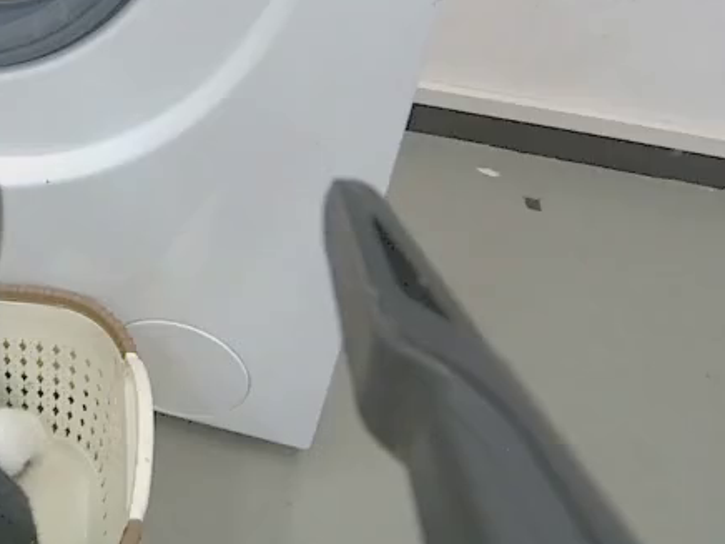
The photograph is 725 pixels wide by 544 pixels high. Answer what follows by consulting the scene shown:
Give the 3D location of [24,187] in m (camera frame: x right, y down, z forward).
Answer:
(-0.218, -0.053, 0.501)

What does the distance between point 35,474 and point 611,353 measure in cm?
54.7

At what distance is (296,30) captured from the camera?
418mm

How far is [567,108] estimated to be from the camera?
1.026 meters

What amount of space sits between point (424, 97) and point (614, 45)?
0.210 metres

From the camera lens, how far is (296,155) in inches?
18.64

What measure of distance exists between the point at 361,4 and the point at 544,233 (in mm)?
611

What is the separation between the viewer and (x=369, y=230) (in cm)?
10.2

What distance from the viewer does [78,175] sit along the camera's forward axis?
49.5 centimetres

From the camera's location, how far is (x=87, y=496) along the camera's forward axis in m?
0.604

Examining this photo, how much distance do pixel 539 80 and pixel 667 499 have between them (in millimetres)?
469

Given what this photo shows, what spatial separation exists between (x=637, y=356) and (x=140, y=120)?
572 mm

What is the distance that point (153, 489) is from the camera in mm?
644

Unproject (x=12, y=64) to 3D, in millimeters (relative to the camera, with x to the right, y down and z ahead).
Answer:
(-212, -127, 463)

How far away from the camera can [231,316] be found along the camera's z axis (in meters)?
0.573

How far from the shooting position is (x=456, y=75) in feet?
3.289

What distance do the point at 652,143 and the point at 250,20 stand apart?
0.729m

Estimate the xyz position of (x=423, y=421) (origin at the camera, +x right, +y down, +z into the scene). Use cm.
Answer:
(0.5, 1.4, 8.5)

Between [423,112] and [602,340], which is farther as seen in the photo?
[423,112]
